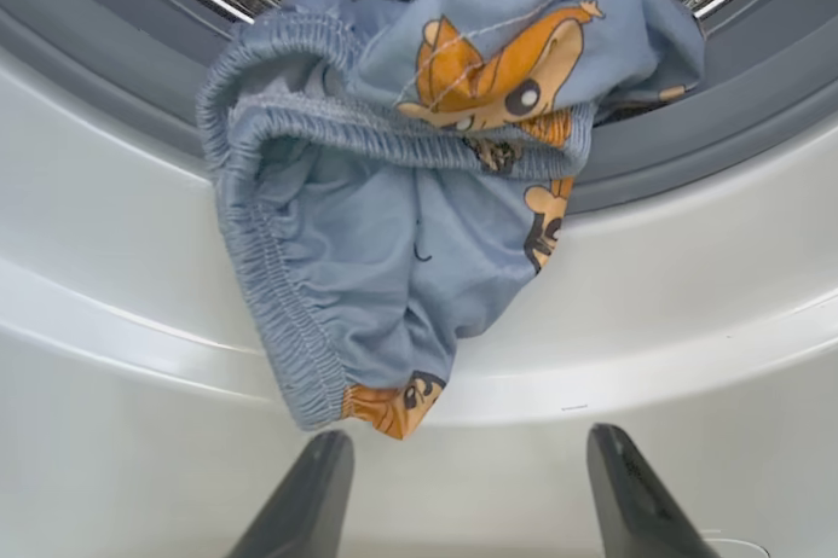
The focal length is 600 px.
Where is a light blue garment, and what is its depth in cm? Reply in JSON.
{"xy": [410, 92], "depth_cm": 12.0}
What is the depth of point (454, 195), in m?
0.161
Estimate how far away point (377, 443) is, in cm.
23.7
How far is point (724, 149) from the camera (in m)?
0.173
